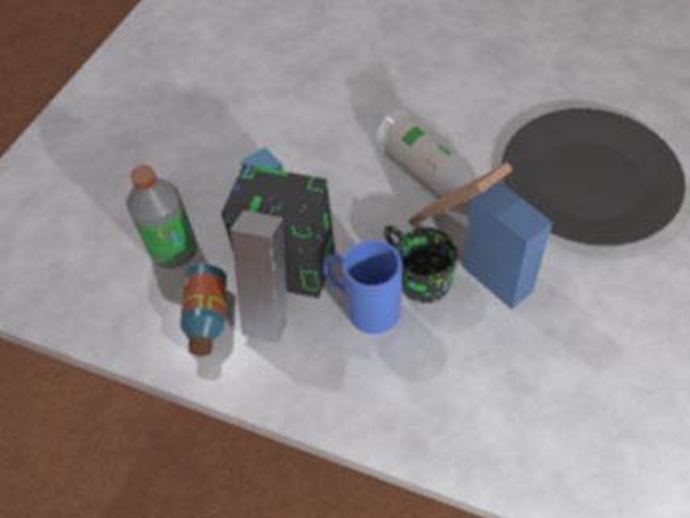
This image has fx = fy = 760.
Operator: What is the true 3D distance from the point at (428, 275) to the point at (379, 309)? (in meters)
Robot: 0.125 meters
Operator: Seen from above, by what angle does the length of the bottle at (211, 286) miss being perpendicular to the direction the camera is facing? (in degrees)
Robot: 88 degrees
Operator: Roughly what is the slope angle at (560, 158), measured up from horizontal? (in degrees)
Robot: 0 degrees
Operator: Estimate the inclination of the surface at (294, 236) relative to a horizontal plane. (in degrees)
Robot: 89 degrees
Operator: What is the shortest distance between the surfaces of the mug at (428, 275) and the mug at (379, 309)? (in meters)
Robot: 0.007 meters
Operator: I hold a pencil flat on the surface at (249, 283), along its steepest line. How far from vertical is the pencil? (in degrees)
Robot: 17 degrees
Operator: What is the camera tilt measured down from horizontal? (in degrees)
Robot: 54 degrees
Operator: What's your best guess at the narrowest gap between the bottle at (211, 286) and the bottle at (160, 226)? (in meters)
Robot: 0.041 meters
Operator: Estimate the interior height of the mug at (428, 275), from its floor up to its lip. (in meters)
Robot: 0.066 meters
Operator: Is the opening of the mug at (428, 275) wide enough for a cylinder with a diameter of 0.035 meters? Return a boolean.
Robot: True
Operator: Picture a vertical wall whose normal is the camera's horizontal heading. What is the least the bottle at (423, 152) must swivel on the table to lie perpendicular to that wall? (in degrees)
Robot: 35 degrees
